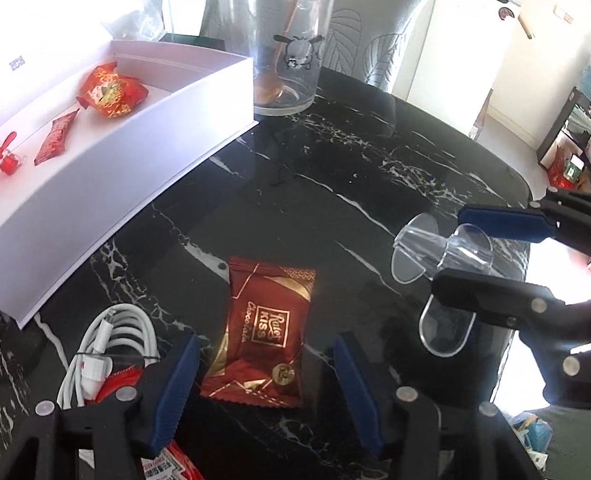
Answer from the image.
Operator: how much deeper in the frame is the crinkled snack packet at pixel (111, 92) than point (160, 310)
Answer in cm. A rough figure will do. Just the number.
Robot: 7
Operator: Is the slim sachet at pixel (56, 137) more distant from the camera than 9 centimeters?
Robot: yes
Operator: Calculate the distance from the crinkled snack packet at pixel (111, 92) to point (47, 224). Answer in cm. A rough figure will do. Just the number.
Robot: 16
Operator: What is the distance between the camera and the open white gift box at pixel (164, 108) in cm? A rough figure will do. Just the number.
Robot: 14
